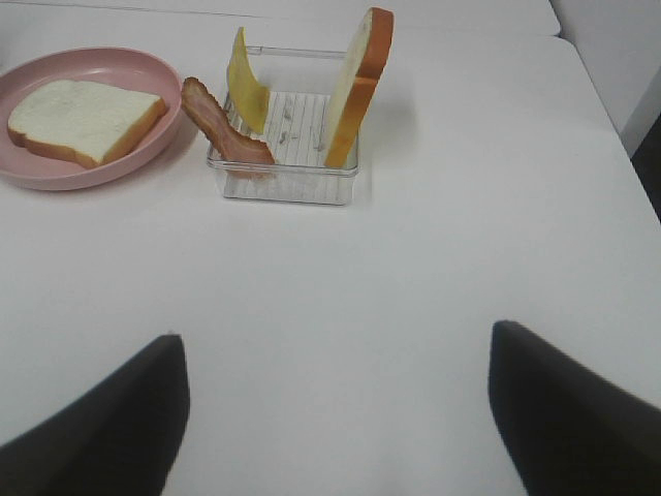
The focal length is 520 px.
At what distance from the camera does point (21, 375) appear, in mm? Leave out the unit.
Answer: 363
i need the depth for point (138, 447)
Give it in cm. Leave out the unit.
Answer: 9.2
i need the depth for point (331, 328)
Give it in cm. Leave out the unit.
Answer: 39.2
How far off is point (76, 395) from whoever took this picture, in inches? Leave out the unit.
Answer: 14.0
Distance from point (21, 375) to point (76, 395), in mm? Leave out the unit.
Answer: 45
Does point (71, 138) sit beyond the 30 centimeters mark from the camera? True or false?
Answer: True
